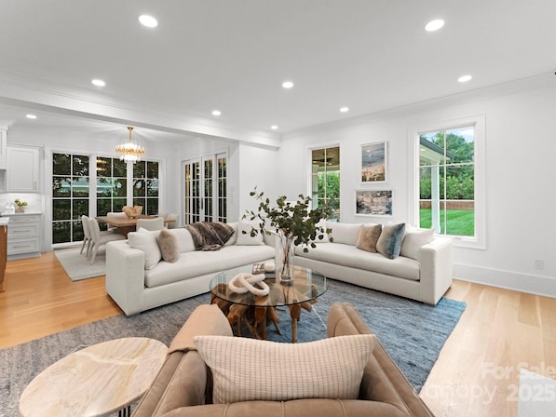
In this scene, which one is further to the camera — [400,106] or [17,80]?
[400,106]

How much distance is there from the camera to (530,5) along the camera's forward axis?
2.08m

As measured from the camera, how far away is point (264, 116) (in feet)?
16.5

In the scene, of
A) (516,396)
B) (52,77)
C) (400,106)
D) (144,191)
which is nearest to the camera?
(516,396)

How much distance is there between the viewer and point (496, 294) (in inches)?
134

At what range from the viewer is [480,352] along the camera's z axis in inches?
86.3

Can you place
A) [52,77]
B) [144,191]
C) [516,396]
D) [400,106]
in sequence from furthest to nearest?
[144,191], [400,106], [52,77], [516,396]

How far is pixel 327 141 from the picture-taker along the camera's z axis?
555 centimetres

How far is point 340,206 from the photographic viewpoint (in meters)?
5.41

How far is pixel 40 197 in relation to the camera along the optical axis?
5.94 m

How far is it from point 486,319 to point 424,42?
2690 mm

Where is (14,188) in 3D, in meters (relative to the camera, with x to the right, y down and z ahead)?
(-5.10, -0.39, 5.54)

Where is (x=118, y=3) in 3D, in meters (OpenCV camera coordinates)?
(-1.17, -1.51, 2.10)

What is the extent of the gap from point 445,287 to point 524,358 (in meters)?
1.31

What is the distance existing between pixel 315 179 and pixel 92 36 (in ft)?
13.9

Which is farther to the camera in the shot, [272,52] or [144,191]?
[144,191]

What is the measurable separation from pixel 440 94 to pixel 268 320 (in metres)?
3.74

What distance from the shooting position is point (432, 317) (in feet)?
9.09

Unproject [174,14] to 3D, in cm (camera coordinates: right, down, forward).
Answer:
(-81, -152, 223)

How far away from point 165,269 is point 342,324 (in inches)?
93.0

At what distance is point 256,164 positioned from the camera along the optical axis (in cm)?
615

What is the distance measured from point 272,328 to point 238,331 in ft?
1.57

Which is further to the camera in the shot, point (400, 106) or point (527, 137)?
point (400, 106)
